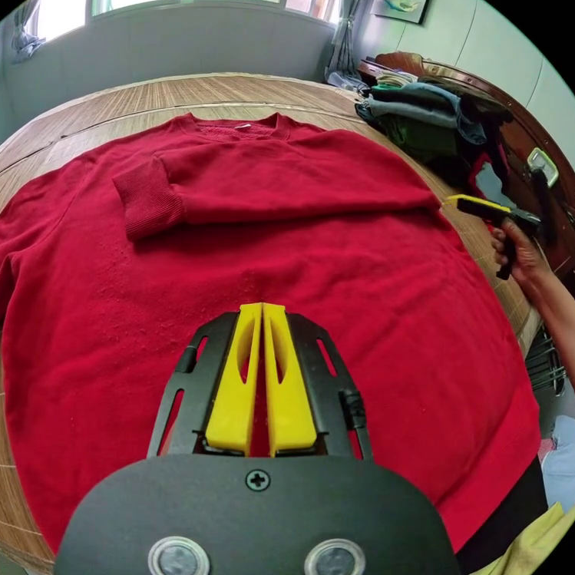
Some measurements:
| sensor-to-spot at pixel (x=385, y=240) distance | 25.0cm. |
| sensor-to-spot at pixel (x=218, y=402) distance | 6.5cm. |
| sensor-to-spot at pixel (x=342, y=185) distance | 26.5cm. |
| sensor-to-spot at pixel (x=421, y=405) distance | 15.4cm. |
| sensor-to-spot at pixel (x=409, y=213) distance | 31.2cm. |
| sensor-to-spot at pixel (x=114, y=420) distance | 9.1cm. |
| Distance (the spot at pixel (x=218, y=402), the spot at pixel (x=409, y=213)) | 36.6cm. |
